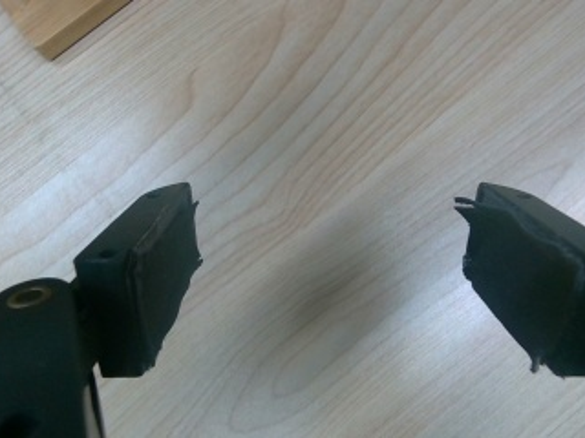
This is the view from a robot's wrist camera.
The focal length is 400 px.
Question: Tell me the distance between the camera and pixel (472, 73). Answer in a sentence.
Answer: In camera coordinates, pixel (472, 73) has a depth of 6.6 inches.

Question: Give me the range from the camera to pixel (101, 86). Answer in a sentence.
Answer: In camera coordinates, pixel (101, 86) has a depth of 7.1 inches.

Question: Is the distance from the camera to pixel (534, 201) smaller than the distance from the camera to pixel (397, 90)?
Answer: yes

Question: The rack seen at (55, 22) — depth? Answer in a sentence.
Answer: The rack seen at (55, 22) appears at a camera distance of 6.8 inches.

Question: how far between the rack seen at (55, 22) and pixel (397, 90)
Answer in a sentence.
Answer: Pixel (397, 90) lies at a distance from the rack seen at (55, 22) of about 5.9 inches.

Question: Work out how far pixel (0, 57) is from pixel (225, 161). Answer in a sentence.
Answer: Pixel (225, 161) lies at a distance from pixel (0, 57) of about 4.6 inches.

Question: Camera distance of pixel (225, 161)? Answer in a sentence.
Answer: From the look of it, pixel (225, 161) is 6.7 inches from the camera.

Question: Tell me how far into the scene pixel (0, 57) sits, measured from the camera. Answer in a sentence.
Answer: Pixel (0, 57) lies at roughly 7.3 inches from the camera.

